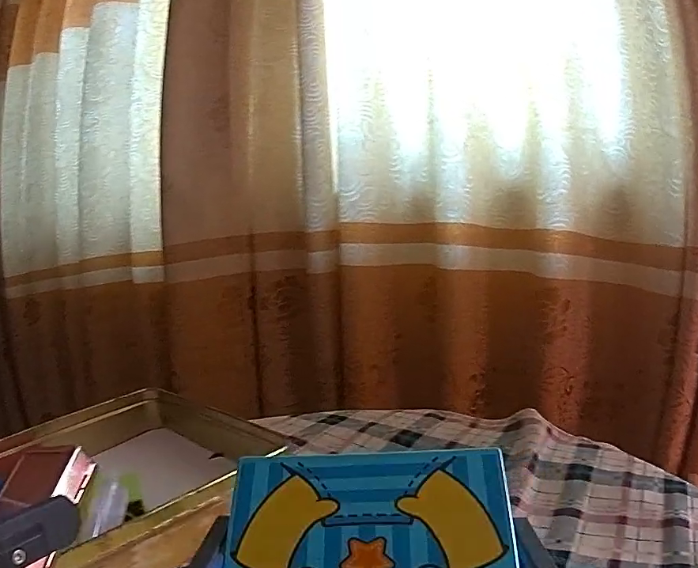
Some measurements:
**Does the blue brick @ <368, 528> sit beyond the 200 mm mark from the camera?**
no

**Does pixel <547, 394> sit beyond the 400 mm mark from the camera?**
yes

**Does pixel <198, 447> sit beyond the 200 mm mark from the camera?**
yes

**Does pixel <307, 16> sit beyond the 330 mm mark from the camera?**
yes

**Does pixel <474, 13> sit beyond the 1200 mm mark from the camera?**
no

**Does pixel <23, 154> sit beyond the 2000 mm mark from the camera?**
no

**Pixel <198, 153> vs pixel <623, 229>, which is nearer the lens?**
pixel <623, 229>

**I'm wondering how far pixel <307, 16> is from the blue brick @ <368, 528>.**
approximately 838 mm

